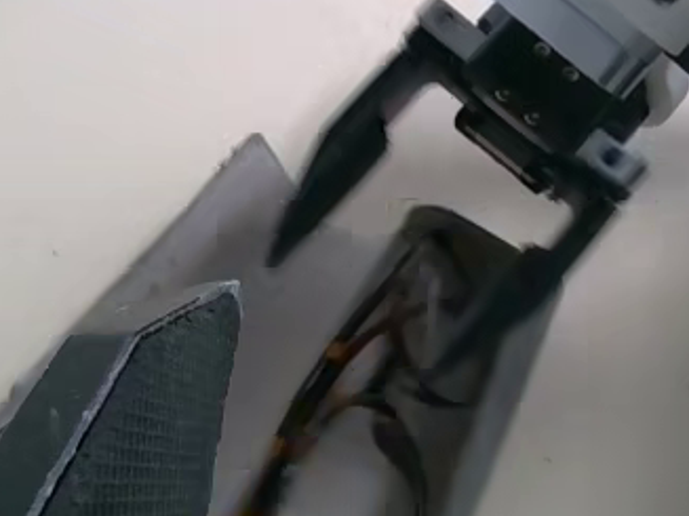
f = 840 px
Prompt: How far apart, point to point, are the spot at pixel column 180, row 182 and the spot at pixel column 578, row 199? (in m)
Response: ~0.151 m.

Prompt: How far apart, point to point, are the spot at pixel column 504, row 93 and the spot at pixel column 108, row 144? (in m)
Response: ~0.169 m.

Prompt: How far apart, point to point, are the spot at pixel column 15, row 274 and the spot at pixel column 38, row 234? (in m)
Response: ~0.019 m.

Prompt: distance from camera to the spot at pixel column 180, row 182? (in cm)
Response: ~31.7 cm.

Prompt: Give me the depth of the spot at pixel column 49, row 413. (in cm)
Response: ~7.2 cm.

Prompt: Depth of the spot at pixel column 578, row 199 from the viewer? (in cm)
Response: ~23.9 cm.

